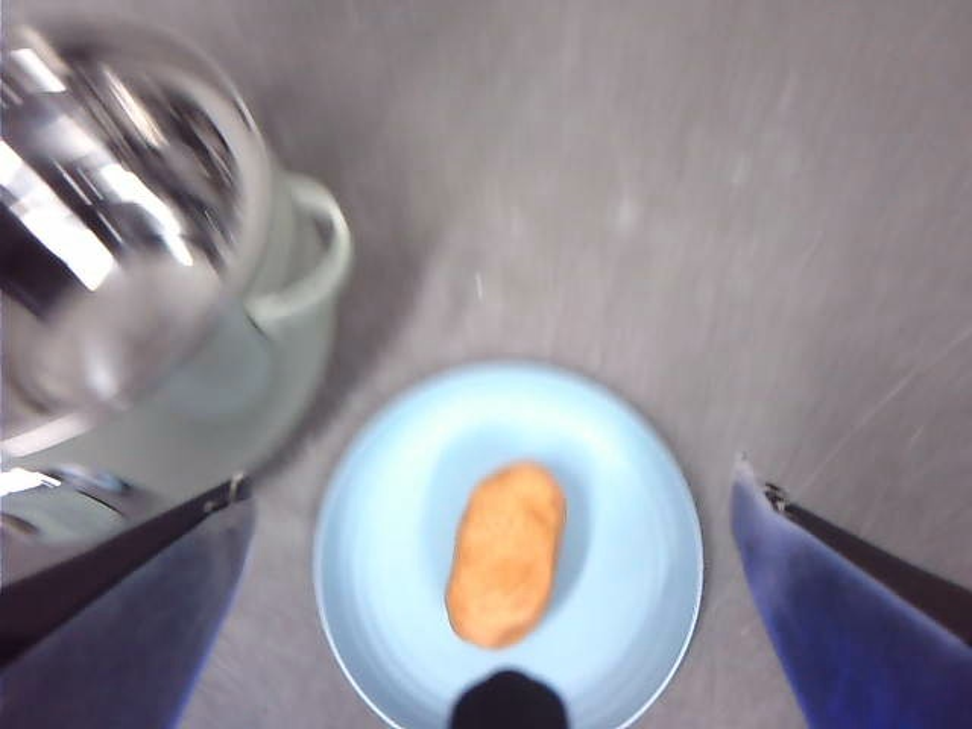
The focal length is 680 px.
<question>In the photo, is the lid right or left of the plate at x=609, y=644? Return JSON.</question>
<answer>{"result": "left"}</answer>
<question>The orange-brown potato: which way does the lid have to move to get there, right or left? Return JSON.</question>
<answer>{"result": "right"}</answer>
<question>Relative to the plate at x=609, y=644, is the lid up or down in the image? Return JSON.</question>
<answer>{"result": "up"}</answer>
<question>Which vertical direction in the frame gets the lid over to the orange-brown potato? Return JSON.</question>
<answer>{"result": "down"}</answer>
